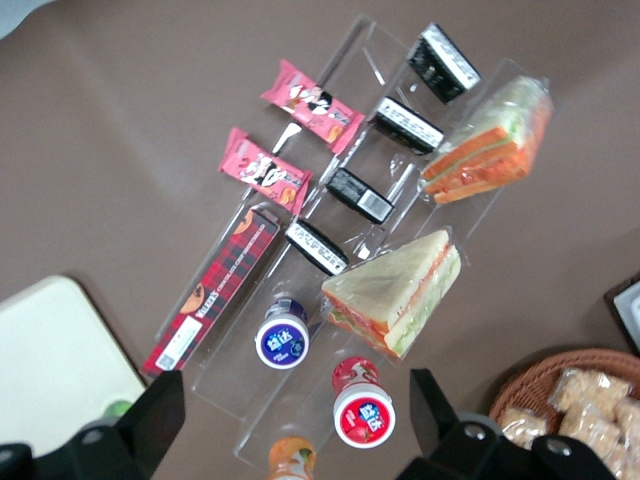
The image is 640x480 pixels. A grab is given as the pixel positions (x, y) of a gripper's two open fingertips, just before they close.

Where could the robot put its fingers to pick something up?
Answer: [[421, 89], [459, 45]]

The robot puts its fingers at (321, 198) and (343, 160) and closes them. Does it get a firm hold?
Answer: Yes

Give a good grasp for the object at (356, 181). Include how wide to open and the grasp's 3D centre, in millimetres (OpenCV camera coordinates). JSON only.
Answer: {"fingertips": [[343, 215], [370, 177]], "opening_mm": 52, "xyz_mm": [37, -49, 433]}

